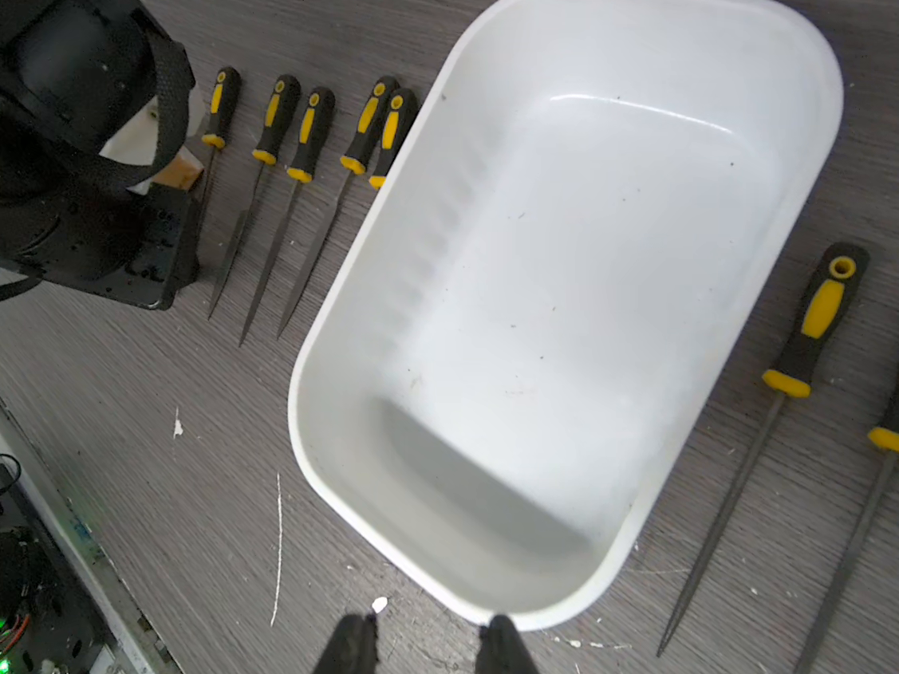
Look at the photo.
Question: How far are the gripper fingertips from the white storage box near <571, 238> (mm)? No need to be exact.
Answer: 216 mm.

